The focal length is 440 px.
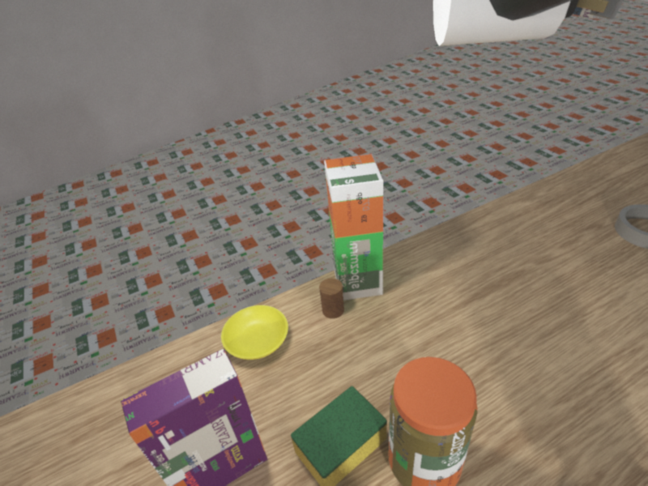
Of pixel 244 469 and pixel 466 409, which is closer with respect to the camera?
pixel 466 409

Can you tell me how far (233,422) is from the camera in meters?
0.417

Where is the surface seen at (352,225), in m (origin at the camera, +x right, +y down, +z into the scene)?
(0.038, -0.023, 0.576)

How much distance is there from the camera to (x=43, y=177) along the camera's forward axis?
222.7 cm

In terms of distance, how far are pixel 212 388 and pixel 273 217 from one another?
1.551m

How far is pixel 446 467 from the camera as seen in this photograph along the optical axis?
0.401 m

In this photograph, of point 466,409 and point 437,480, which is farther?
point 437,480

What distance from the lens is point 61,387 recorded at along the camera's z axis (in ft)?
4.312

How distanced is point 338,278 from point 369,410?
20.5cm

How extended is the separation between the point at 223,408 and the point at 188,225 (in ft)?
5.278

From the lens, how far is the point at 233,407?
15.96 inches

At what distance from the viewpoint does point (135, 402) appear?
1.220ft

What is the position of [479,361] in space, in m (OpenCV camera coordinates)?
(0.202, 0.153, 0.563)

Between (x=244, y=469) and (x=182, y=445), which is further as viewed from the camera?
(x=244, y=469)

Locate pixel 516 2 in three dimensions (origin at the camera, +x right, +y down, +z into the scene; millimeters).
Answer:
(135, -169, 306)

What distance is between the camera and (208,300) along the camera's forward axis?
1.545 m

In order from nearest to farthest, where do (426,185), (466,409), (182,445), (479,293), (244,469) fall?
1. (466,409)
2. (182,445)
3. (244,469)
4. (479,293)
5. (426,185)

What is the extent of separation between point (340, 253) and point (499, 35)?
0.334 metres

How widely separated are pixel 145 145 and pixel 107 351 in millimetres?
1441

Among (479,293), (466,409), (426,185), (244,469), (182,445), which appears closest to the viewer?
(466,409)

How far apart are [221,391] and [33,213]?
216.4 cm

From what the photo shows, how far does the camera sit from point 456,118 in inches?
98.81

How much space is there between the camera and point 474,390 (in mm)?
383
